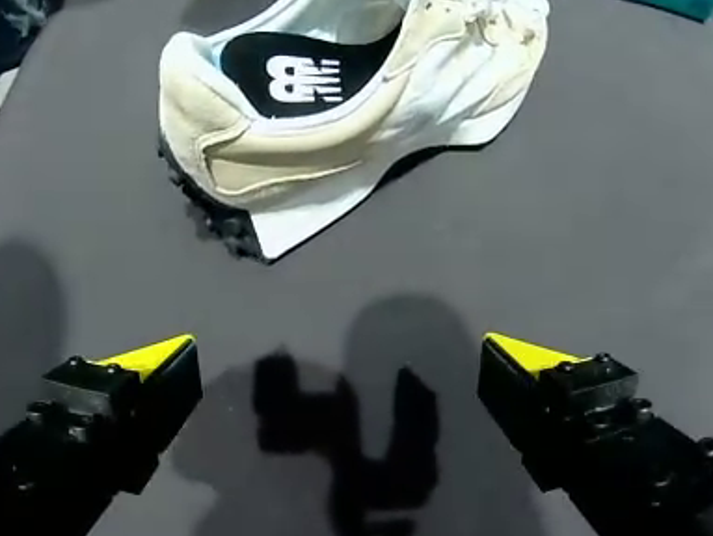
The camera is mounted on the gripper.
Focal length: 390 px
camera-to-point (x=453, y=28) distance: 15.7 cm
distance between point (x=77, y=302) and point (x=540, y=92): 36.4 cm
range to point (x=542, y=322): 21.4 cm
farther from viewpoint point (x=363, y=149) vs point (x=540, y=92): Point (x=540, y=92)
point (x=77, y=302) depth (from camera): 20.5 cm
